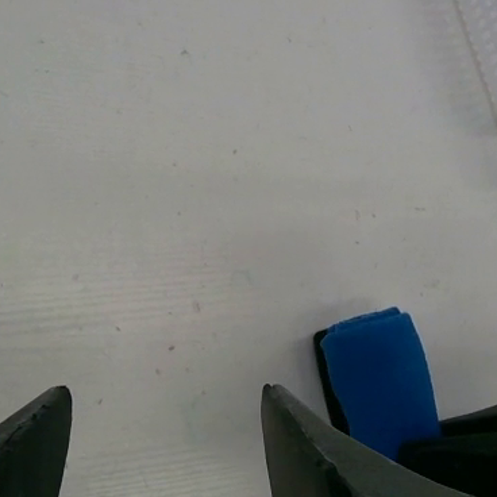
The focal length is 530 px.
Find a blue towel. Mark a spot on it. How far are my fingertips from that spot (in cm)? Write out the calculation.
Where the fingertips would meet: at (167, 394), depth ≈ 14.8 cm
Blue towel: at (372, 350), depth ≈ 29.6 cm
Ahead = object depth − fingertip depth = 29.6 − 14.8 = 14.8 cm
Right of the fingertips ≈ 10.7 cm
Down from the fingertips ≈ 0.0 cm
Distance = √(ahead² + right² + down²) = √(14.8² + 10.7² + 0.0²) = 18.3 cm
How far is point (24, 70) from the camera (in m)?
0.29
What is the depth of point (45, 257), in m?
0.28
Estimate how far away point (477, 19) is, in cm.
43.1
